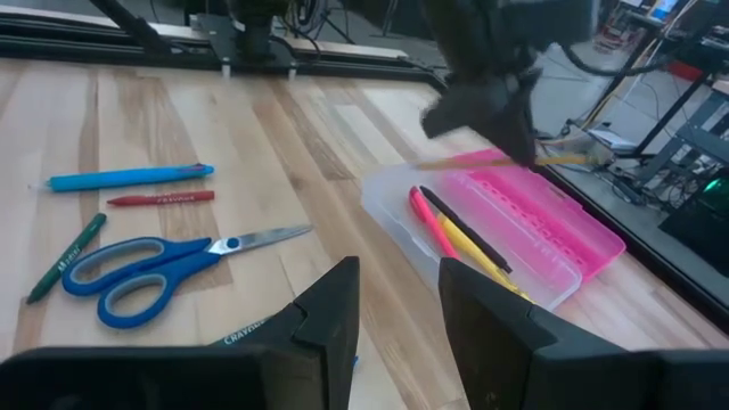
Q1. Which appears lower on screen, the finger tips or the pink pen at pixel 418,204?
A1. The finger tips are lower in the image.

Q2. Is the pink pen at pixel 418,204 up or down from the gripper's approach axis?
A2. To aim directly at the pink pen at pixel 418,204, the end effector must shift, in its own frame, down.

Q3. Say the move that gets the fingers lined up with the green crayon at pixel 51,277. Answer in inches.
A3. Move 9.1 inches to the left and 3.2 inches down to align with the green crayon at pixel 51,277.

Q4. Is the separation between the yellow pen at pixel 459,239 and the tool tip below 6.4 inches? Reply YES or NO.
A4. NO

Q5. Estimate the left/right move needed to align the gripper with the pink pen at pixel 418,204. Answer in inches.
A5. Maybe 1.9 inches to the right.

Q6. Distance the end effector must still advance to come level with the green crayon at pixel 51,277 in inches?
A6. That'd be 5.0 inches.

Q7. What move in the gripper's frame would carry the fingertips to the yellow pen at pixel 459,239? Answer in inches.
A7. The fingertips will meet the yellow pen at pixel 459,239 after a gripper-frame move of 3.5 inches to the right, 4.5 inches down and 10.3 inches forward.

